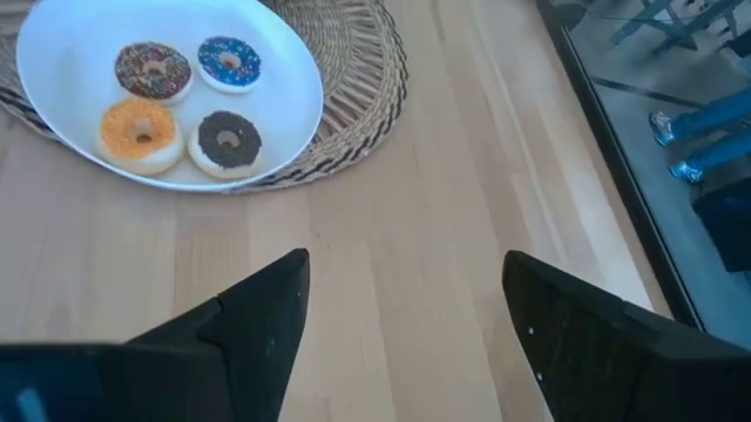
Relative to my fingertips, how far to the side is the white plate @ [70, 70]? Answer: left 8.6 inches
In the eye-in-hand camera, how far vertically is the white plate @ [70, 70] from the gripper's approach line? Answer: up 2.1 inches
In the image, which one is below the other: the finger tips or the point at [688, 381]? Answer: the point at [688, 381]
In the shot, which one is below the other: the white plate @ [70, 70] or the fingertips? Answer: the fingertips
